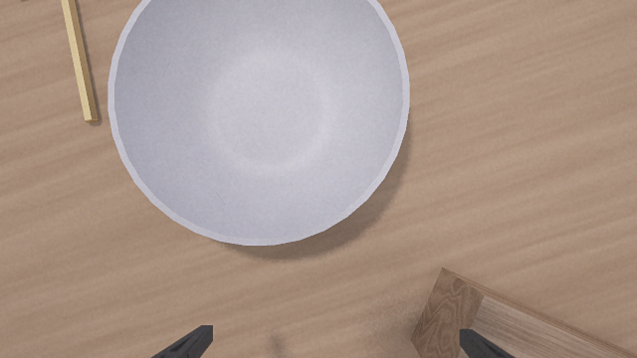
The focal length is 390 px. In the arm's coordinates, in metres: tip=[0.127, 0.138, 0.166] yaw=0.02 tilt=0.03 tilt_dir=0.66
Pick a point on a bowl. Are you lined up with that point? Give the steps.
Bowl: pixel (258, 111)
Going straight down, the gripper lands at: (330, 284)
Error right in the picture ≈ -0.037 m
Error up in the picture ≈ 0.090 m
Picture right, in the arm's axes = (cos(yaw), sin(yaw)) = (cos(0.02), sin(0.02)) = (1.000, 0.020)
Picture up, in the arm's axes = (-sin(yaw), cos(yaw)) = (-0.020, 1.000)
Move = error right × picture right + error up × picture up = -0.037 × (1.000, 0.020) + 0.090 × (-0.020, 1.000) = (-0.039, 0.089) m
Target = tip + move = (0.127, 0.138) + (-0.039, 0.089) = (0.088, 0.227) m
Length of the move = √((-0.039)² + 0.089²) = 0.097 m
Lined up (within 0.02 m)? 0.097 ≥ 0.02, so no
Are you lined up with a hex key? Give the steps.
Hex key: pixel (80, 61)
Going straight down, the gripper lands at: (330, 284)
Error right in the picture ≈ -0.130 m
Error up in the picture ≈ 0.117 m
Picture right, in the arm's axes = (cos(yaw), sin(yaw)) = (cos(0.02), sin(0.02)) = (1.000, 0.020)
Picture up, in the arm's axes = (-sin(yaw), cos(yaw)) = (-0.020, 1.000)
Move = error right × picture right + error up × picture up = -0.130 × (1.000, 0.020) + 0.117 × (-0.020, 1.000) = (-0.132, 0.114) m
Target = tip + move = (0.127, 0.138) + (-0.132, 0.114) = (-0.005, 0.252) m
Length of the move = √((-0.132)² + 0.114²) = 0.174 m
Lined up (within 0.02 m)? 0.174 ≥ 0.02, so no
